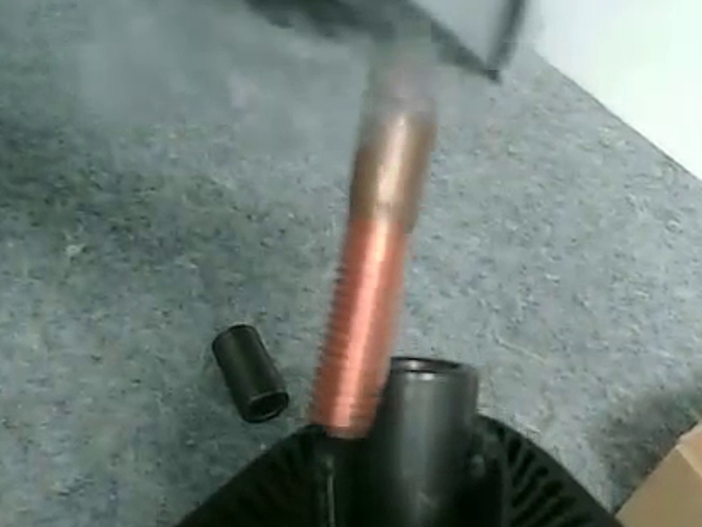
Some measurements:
The width across the loose black sleeve located at (247, 376) works out to 1.9 cm.
The range from the camera to the loose black sleeve located at (247, 376) is 27.8 cm.
The longest measurement of the loose black sleeve located at (247, 376) is around 3.8 cm.
